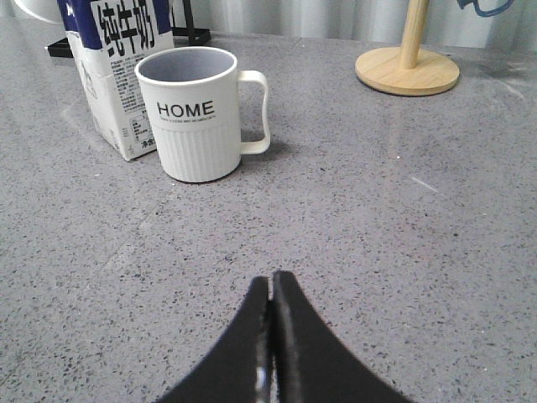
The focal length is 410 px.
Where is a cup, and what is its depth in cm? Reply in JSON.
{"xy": [189, 84], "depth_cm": 28.8}
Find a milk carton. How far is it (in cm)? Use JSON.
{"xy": [112, 34], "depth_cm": 32.4}
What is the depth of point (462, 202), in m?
0.33
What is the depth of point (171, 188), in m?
0.36
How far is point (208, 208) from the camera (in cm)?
33.3
